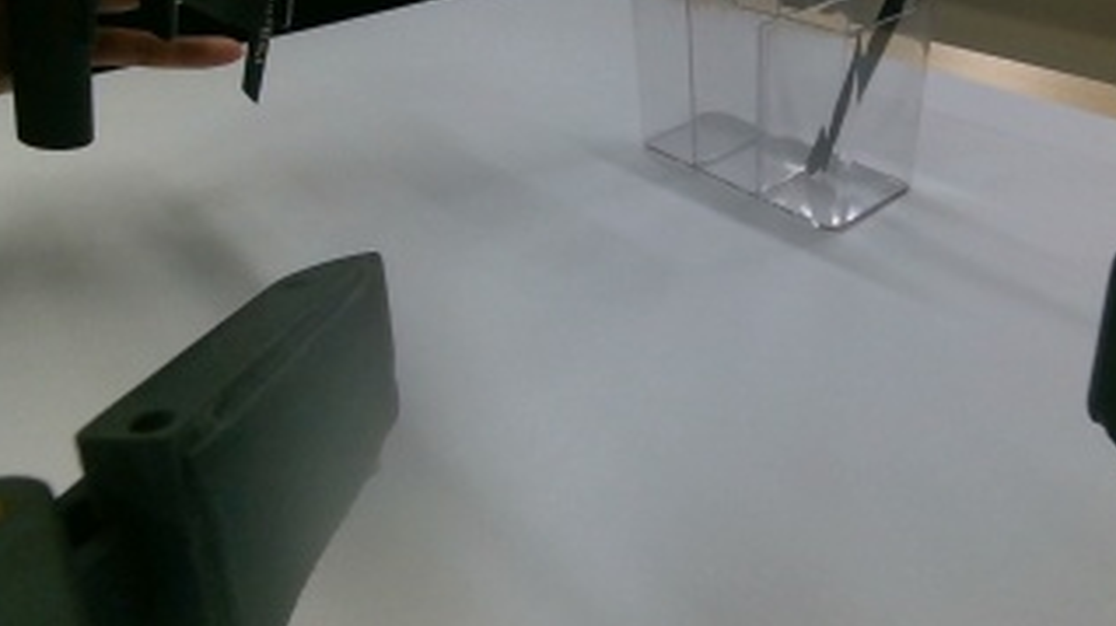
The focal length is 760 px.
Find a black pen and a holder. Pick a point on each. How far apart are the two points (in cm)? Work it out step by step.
Black pen: pixel (858, 71), depth ~ 27.8 cm
Holder: pixel (781, 75), depth ~ 29.7 cm
Offset across the image ~ 2.6 cm
Depth offset = 29.7 - 27.8 = 1.9 cm
Straight-line distance = sqrt(offset across the image**2 + depth offset**2) = sqrt(2.6**2 + 1.9**2) = 3.2 cm
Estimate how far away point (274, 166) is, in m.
0.396
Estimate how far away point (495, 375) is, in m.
0.250
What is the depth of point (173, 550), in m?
0.051
